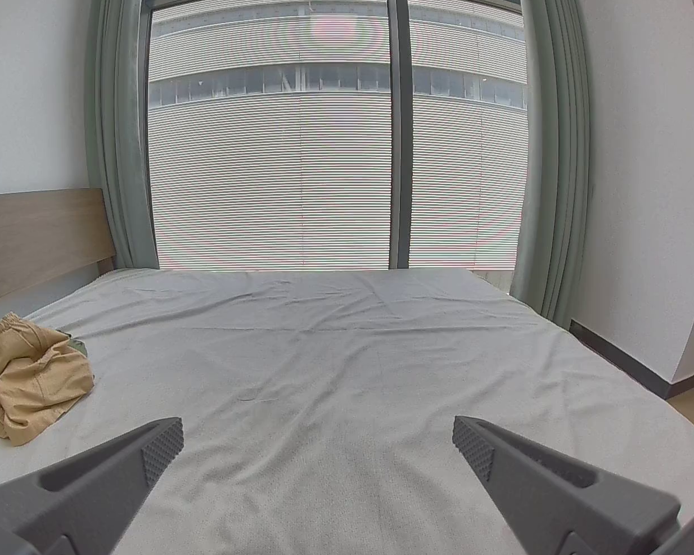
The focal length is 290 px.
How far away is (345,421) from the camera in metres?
0.479

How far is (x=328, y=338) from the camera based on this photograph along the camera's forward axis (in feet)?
2.536

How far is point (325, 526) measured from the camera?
293 mm

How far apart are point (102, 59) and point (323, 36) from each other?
4.017 ft

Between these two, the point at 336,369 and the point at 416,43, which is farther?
the point at 416,43

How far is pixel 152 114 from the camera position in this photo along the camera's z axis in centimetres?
129.9

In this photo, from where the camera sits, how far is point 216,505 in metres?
0.304

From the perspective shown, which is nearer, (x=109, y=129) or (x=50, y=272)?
(x=50, y=272)

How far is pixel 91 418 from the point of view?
40.0 centimetres

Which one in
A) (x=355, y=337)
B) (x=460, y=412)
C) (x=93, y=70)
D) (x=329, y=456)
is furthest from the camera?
(x=93, y=70)

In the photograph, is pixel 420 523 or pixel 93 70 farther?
pixel 93 70

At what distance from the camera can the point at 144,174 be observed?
1.307 m

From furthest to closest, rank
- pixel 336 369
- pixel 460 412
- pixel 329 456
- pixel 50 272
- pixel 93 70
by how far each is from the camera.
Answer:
pixel 93 70, pixel 50 272, pixel 336 369, pixel 460 412, pixel 329 456

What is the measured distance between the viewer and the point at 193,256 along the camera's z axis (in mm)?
1510

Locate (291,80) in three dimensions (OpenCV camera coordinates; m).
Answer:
(-0.276, -1.051, 1.347)

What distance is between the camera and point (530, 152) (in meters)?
1.369

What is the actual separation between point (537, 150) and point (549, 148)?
0.076 m

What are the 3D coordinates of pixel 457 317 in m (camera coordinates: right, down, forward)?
(0.360, 0.128, 0.921)

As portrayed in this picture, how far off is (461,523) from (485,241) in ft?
4.943

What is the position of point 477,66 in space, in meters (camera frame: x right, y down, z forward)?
(0.740, -1.142, 1.316)

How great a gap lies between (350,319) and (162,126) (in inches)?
58.45

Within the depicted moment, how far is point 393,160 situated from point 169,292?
125.4cm

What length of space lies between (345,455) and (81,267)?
4.973 feet
